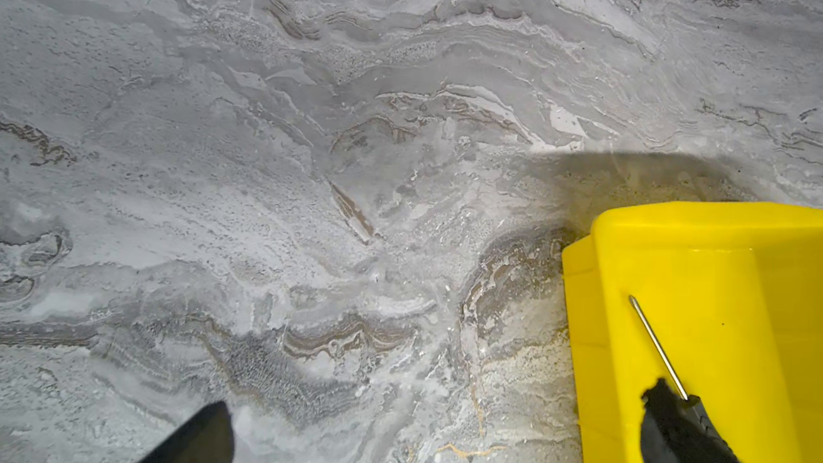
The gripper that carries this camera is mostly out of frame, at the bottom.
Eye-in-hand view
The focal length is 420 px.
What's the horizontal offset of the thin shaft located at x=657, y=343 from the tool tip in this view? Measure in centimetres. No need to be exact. right: 15
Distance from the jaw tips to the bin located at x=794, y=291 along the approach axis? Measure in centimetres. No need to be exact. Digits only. 18
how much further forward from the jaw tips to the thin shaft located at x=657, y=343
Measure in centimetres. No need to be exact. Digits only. 16
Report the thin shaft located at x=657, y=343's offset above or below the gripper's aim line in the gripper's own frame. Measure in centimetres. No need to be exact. down: 14
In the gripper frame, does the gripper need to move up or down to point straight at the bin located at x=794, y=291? down
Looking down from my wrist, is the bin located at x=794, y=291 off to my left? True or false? False.
